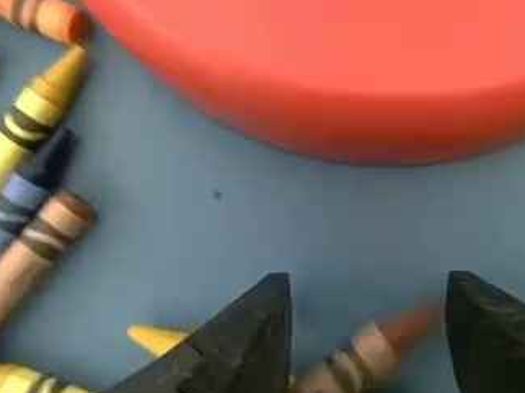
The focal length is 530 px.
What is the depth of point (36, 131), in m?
0.113
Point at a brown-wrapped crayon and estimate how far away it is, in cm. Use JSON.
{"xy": [362, 359], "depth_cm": 10.6}
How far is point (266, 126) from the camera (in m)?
0.101
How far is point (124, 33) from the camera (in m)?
0.095
